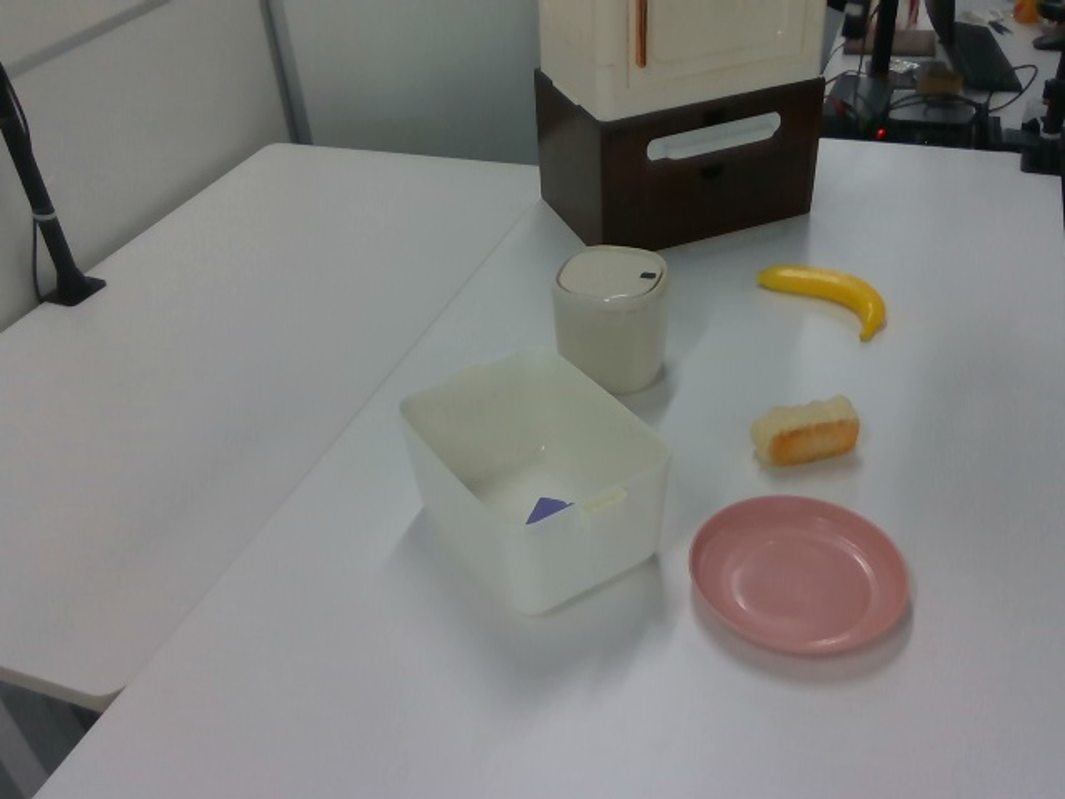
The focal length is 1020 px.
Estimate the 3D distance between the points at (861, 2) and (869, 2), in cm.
1.1
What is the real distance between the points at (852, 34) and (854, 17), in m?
0.017
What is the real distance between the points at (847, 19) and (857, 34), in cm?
2.0
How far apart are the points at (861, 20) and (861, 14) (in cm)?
0.7
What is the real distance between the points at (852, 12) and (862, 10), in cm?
1.0
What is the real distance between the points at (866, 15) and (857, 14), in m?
0.012
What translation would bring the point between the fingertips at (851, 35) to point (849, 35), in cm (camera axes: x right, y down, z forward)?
-0.4, 0.2, -0.6
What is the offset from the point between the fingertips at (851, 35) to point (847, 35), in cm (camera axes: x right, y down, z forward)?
-0.5, 0.2, -0.5
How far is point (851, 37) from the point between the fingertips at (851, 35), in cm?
0.8
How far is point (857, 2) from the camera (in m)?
1.023
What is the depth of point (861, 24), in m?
1.040
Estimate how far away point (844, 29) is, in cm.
104.5
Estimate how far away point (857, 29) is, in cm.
104.3
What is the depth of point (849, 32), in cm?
104.5
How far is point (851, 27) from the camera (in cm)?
104.3
